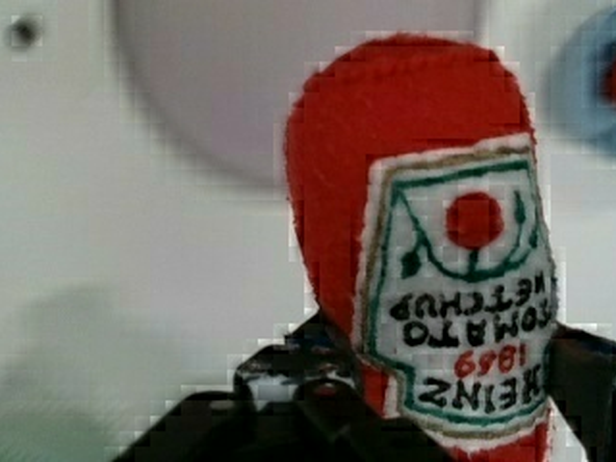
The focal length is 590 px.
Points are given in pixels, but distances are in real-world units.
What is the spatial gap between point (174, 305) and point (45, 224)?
4.47 inches

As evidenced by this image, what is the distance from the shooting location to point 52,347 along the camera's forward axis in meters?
0.43

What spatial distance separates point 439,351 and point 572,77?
352mm

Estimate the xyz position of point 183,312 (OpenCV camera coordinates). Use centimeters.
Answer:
(-8.8, 5.8, 42.3)

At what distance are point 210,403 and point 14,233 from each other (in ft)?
1.28

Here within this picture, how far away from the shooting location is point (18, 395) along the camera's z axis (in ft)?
1.40

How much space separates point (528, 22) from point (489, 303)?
1.168 ft

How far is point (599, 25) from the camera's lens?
424mm

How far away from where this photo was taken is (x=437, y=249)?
0.443 ft

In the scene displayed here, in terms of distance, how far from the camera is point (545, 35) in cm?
42.8

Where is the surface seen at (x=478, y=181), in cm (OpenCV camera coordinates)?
(3.8, -1.1, 13.3)

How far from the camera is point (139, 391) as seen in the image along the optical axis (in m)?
0.42

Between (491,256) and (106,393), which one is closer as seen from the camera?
(491,256)

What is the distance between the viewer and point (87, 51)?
443mm

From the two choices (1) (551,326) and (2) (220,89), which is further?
(2) (220,89)

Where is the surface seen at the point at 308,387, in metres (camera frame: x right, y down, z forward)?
(0.000, 0.029, 0.112)

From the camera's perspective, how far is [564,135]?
0.42 m

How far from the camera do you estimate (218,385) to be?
1.361 ft

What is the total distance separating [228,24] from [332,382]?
1.213 feet

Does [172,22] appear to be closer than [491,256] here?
No

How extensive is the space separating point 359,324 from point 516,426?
48 mm
